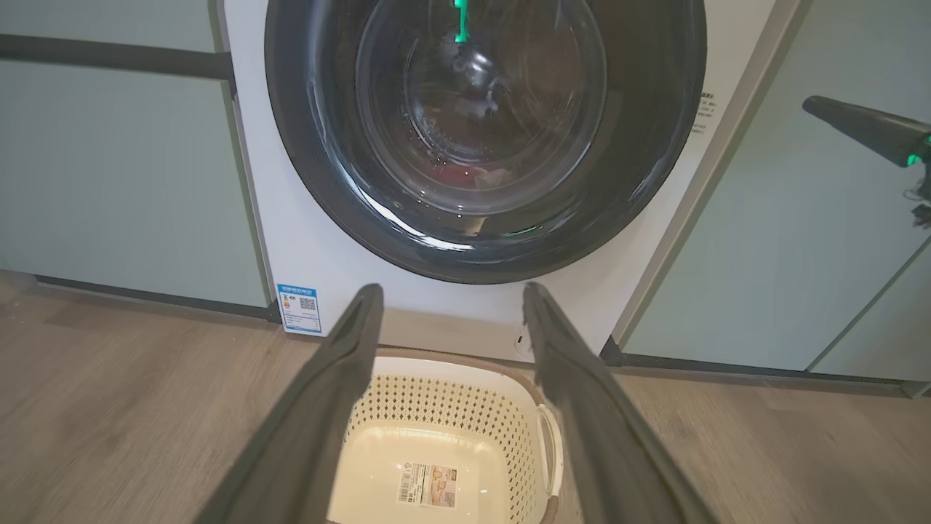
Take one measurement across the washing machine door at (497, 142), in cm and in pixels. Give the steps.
True size: about 48.9 cm
Edge pixels: (282, 142), (685, 142)
Apparent size = 685 - 282 = 403 px
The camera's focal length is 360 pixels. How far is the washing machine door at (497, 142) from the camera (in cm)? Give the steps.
Depth = focal length * true size / apparent size = 360 * 48.9 / 403 = 43.7 cm
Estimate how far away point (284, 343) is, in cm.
72.6
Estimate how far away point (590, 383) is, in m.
0.072
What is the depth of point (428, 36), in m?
0.427
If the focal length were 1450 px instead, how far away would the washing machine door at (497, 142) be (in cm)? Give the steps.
Depth = focal length * true size / apparent size = 1450 * 48.9 / 403 = 175.9 cm
